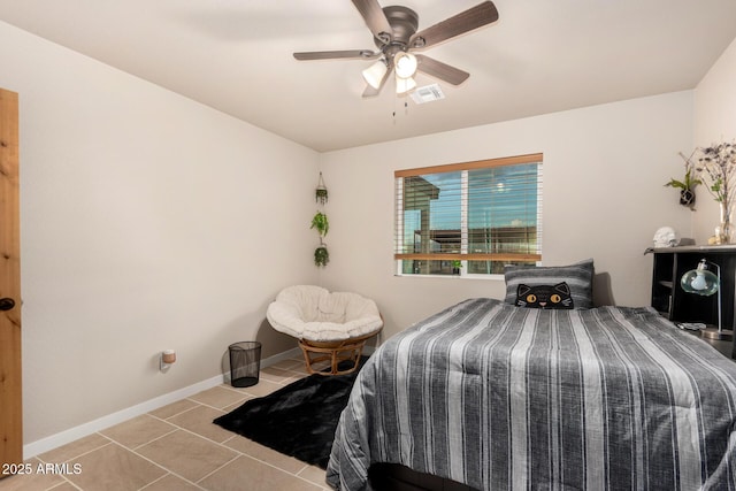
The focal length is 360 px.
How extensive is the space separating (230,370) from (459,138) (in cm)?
318

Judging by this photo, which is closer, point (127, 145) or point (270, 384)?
point (127, 145)

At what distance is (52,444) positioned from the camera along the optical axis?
220 centimetres

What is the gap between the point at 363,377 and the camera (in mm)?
1755

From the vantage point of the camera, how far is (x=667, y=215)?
291 cm

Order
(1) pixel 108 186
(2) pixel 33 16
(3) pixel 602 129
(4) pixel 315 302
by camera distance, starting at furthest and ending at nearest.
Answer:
1. (4) pixel 315 302
2. (3) pixel 602 129
3. (1) pixel 108 186
4. (2) pixel 33 16

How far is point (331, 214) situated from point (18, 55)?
2.97 m

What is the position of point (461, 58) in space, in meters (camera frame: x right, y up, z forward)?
(0.60, 1.21, 2.34)

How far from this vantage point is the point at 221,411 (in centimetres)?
271

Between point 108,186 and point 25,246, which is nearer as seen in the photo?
point 25,246

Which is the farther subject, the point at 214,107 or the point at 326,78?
the point at 214,107

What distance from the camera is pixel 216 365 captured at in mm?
3254

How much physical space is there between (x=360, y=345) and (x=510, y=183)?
2.18 metres

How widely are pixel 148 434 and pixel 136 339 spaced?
26.1 inches

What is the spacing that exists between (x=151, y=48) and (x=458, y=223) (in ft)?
9.75

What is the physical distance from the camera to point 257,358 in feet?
10.9

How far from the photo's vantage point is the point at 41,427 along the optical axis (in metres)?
2.17

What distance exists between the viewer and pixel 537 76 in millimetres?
2578

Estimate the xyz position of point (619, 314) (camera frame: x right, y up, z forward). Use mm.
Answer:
(1741, -478, 2512)

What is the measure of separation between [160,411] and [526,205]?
358cm

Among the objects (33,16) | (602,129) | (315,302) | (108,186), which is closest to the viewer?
(33,16)

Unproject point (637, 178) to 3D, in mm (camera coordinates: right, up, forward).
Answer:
(2223, 550, 2988)

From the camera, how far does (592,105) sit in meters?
3.11
